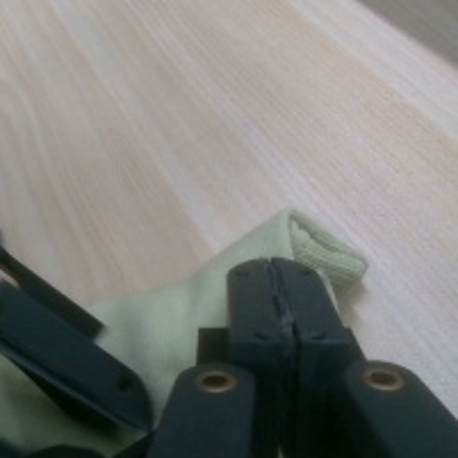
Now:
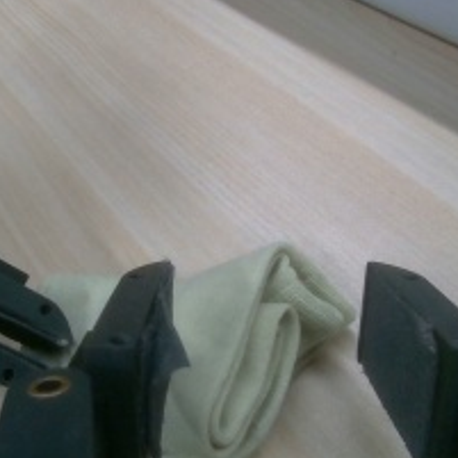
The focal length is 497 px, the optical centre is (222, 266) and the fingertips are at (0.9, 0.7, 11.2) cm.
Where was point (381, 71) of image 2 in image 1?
out of view
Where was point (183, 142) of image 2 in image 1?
[264, 127]
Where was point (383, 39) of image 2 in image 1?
out of view
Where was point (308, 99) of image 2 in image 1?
[416, 98]
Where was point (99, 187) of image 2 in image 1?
[162, 164]
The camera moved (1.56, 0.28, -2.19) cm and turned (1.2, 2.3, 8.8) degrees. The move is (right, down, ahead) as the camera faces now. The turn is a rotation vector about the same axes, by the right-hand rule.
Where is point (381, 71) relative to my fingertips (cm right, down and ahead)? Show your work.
Match in image 1: out of view, so can't triangulate
Depth by eye ≈ 18.5 cm
Right of the camera = (x − centre x) × depth / focal length = (381 − 222) × 18.5 / 497 = 5.9 cm
Down from the camera = (y − centre y) × depth / focal length = (71 − 266) × 18.5 / 497 = -7.3 cm
Offset = (right, down, depth) − fingertips = (5.9, -7.3, 18.5) − (0.9, 0.7, 11.2) = (5.0, -8.0, 7.3) cm
Is that point where the fingertips would close? no
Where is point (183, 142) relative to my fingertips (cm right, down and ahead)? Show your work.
Match in image 1: (264, 127)
Lens distortion: small
Corrected for the turn = (264, 127) rotated by (-1.2, -2.3, -8.8) degrees = (223, 135)
Shift in x = 223 − 183 = 40 px
Pixels from centre = 223 − 222 = 1 px
Depth = (focal length × move right − pixels from centre × move ahead) / shift = (497 × 1.56 − 1 × (-2.19)) / 40 = (775.32 − (-2.19)) / 40 = 777.51 / 40 = 19.4 cm
Right of the camera = (x − centre x) × depth / focal length = (183 − 222) × 19.4 / 497 = -1.5 cm
Down from the camera = (y − centre y) × depth / focal length = (142 − 266) × 19.4 / 497 = -4.8 cm
Offset = (right, down, depth) − fingertips = (-1.5, -4.8, 19.4) − (0.9, 0.7, 11.2) = (-2.4, -5.5, 8.2) cm
Is that point where the fingertips would close? no
